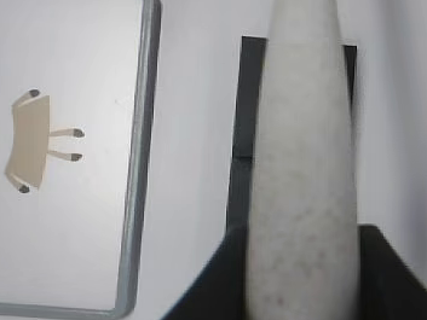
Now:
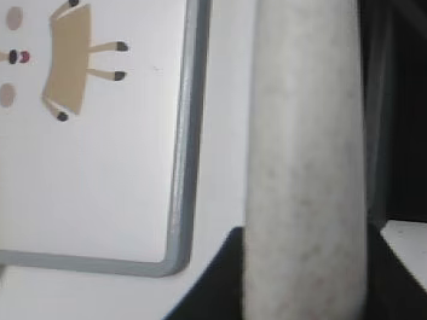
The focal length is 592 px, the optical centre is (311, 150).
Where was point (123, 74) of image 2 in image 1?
[80, 156]
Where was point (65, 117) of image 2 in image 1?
[27, 190]
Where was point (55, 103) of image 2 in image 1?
[17, 177]
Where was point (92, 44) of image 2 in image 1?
[51, 129]
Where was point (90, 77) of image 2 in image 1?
[49, 157]
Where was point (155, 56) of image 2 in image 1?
[107, 142]
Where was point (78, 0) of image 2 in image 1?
[38, 92]
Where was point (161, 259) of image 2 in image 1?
[111, 307]
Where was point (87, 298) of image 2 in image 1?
out of view
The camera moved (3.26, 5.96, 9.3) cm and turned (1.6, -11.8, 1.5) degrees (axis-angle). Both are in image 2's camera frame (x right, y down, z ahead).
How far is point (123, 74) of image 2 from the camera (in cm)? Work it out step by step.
Match in image 1: (80, 156)
Lens distortion: small
Corrected for the turn = (80, 156) rotated by (-1.6, 11.8, -1.5) degrees = (212, 176)
Shift in y = 176 - 74 = 102 px
Pixels from centre = 176 - 150 = 26 px
Depth = (focal length × move down - pixels from centre × move ahead) / shift = (592 × 5.96 - 26 × 9.3) / 102 = (3528.32 - 241.8) / 102 = 3286.52 / 102 = 32.2 cm
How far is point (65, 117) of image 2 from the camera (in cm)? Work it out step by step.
Match in image 1: (27, 190)
Lens distortion: small
Corrected for the turn = (27, 190) rotated by (-1.6, 11.8, -1.5) degrees = (166, 209)
Shift in x = 166 - 65 = 101 px
Pixels from centre = 166 - 311 = -145 px
Depth = (focal length × move right - pixels from centre × move ahead) / shift = (592 × 3.26 - (-145) × 9.3) / 101 = (1929.92 - (-1348.5)) / 101 = 3278.42 / 101 = 32.5 cm
